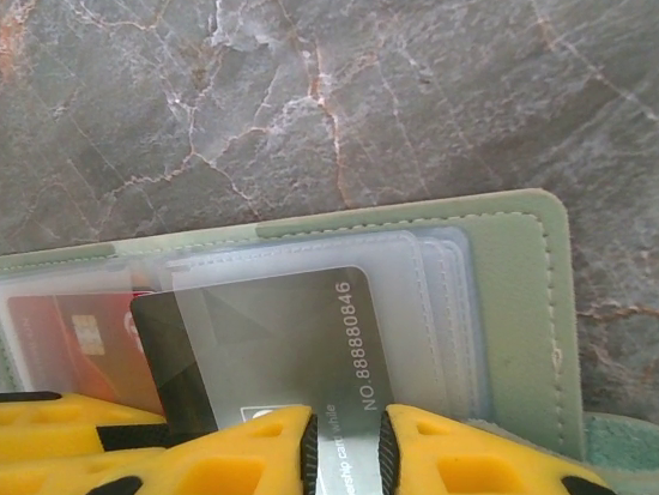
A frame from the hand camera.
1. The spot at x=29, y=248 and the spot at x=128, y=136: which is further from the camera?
Of the spot at x=29, y=248 and the spot at x=128, y=136, the one sitting further away is the spot at x=29, y=248.
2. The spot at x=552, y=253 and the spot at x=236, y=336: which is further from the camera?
Of the spot at x=552, y=253 and the spot at x=236, y=336, the one sitting further away is the spot at x=236, y=336.
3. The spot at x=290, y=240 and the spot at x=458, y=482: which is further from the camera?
Of the spot at x=290, y=240 and the spot at x=458, y=482, the one sitting further away is the spot at x=290, y=240.
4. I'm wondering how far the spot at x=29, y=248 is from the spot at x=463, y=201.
In the real scene, the spot at x=463, y=201 and the spot at x=29, y=248 are separated by 0.121 m, point to point.
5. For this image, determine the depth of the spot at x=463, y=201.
The scene depth at the spot at x=463, y=201 is 0.081 m.
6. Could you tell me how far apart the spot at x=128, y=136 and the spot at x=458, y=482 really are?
The actual distance between the spot at x=128, y=136 and the spot at x=458, y=482 is close to 0.098 m.
